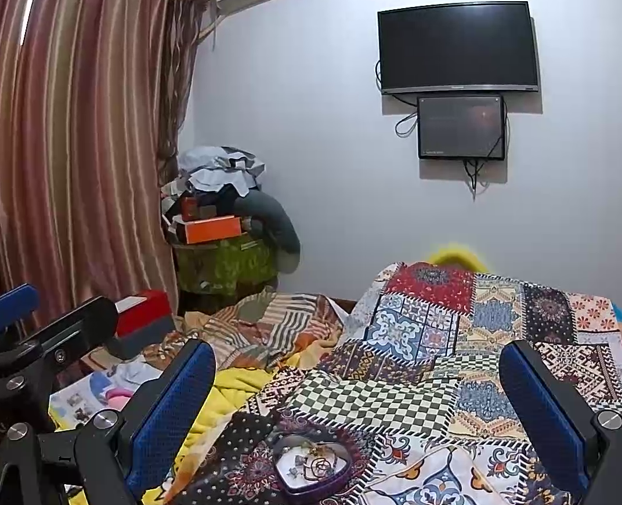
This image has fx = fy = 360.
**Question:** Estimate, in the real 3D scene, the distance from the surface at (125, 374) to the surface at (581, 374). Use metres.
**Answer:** 1.16 m

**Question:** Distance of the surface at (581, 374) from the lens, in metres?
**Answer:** 0.59 m

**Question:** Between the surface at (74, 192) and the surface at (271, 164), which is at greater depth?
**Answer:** The surface at (271, 164)

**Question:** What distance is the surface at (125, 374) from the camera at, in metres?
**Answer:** 0.88 m

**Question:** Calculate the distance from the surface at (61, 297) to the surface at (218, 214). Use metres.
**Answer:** 0.94 m

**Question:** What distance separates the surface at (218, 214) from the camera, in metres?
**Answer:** 1.78 m

